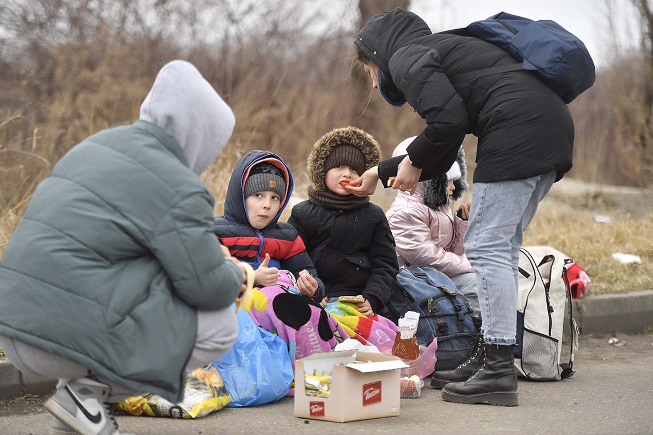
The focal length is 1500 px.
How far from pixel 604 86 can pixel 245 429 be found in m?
15.7

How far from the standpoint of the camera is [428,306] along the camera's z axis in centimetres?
870

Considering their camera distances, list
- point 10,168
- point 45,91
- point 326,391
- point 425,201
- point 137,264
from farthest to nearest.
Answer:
point 45,91 > point 10,168 > point 425,201 > point 326,391 > point 137,264

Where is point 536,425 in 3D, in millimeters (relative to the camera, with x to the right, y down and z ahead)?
(895, 890, 6402)

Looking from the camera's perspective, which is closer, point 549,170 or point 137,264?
point 137,264

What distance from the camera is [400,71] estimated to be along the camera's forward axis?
7105 millimetres

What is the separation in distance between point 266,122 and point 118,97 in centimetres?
241

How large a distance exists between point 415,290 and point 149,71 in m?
10.6

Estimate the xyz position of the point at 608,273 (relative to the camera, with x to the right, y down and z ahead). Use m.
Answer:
(2.39, 0.48, 12.73)

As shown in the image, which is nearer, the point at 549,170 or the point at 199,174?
the point at 199,174

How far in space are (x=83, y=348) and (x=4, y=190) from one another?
7832 millimetres

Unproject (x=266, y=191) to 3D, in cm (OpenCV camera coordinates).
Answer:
(-33, -14, 827)

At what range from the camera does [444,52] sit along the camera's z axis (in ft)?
23.9

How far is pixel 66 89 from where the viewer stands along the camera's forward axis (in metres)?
16.5

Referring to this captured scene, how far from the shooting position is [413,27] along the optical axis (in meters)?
7.59

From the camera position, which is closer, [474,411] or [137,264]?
[137,264]

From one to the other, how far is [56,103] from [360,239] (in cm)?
742

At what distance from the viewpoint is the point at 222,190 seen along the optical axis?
497 inches

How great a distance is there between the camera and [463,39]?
24.4 ft

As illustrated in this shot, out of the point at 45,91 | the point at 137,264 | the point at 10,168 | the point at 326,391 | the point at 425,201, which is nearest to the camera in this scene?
the point at 137,264

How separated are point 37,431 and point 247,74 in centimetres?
1398

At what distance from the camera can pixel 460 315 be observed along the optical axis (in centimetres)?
866

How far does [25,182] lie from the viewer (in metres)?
12.5
